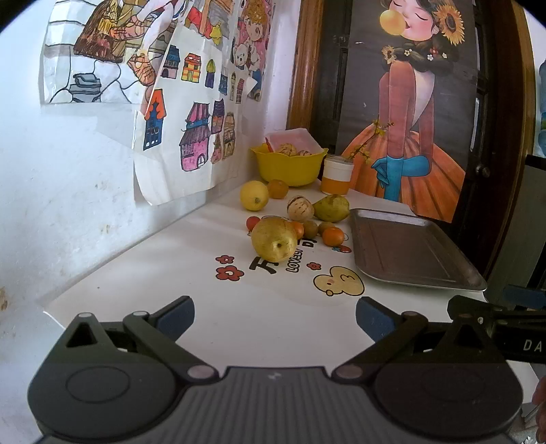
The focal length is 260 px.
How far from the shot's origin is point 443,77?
70.8cm

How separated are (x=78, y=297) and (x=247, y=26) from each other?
0.605 meters

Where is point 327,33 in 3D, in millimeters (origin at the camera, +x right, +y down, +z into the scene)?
(214, -822, 759)

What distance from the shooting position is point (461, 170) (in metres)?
0.837

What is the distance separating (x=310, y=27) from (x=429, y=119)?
1.908 ft

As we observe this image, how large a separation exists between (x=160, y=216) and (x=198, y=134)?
14.5cm

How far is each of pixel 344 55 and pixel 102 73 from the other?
37.30 inches

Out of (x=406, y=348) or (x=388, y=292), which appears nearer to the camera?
(x=406, y=348)

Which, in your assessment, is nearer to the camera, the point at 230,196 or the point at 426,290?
the point at 426,290

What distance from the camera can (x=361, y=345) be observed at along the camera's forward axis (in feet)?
0.623

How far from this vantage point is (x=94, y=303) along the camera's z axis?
177mm

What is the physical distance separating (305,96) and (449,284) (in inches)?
26.47

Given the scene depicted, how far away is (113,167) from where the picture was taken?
230 mm

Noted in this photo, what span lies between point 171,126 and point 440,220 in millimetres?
1087

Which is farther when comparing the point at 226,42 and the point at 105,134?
the point at 226,42

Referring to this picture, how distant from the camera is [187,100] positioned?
31.3 centimetres

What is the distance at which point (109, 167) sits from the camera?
0.223 m

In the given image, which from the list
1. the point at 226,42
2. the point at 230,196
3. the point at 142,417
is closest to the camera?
the point at 142,417

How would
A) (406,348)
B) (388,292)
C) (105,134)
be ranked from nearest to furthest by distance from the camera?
(406,348) < (105,134) < (388,292)

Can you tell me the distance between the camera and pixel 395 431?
0.036 m

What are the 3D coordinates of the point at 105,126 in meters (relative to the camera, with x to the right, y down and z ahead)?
(-0.174, -0.114, 0.200)

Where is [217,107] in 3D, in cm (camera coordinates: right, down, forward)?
(-9.9, -22.5, 39.2)

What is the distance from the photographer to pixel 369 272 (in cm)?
28.5
